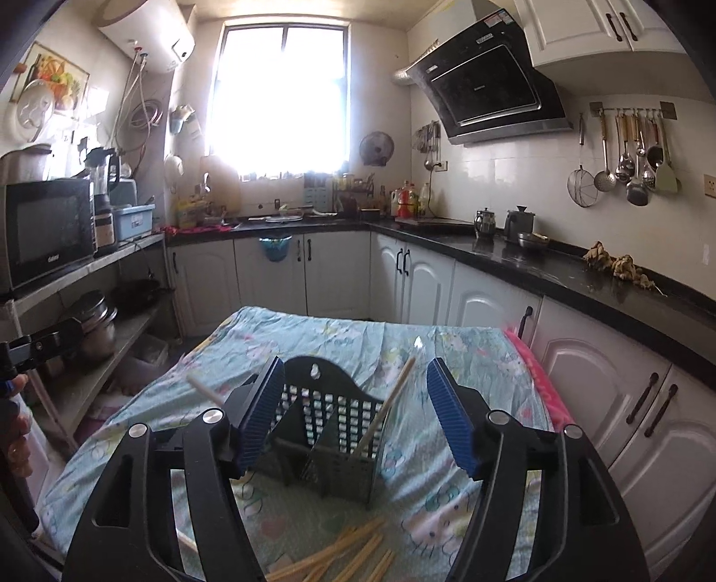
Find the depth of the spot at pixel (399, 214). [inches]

~73 inches

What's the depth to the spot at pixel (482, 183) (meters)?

~1.40 meters

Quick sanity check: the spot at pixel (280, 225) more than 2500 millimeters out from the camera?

no

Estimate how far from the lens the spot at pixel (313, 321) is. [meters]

~0.73 meters

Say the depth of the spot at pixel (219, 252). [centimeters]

~142 centimeters

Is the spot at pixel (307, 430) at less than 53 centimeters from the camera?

yes

